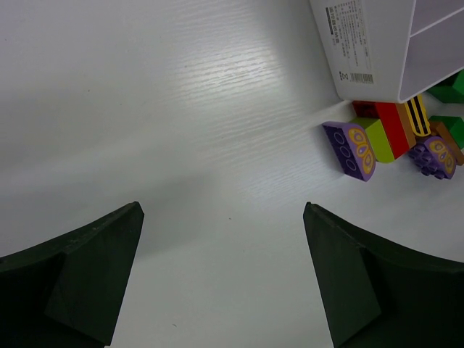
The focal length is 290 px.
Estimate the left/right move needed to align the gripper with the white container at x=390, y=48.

11.4 cm right.

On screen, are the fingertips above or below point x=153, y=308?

Above.

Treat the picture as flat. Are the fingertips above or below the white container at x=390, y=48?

Below.

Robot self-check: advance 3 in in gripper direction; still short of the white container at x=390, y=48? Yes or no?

Yes.

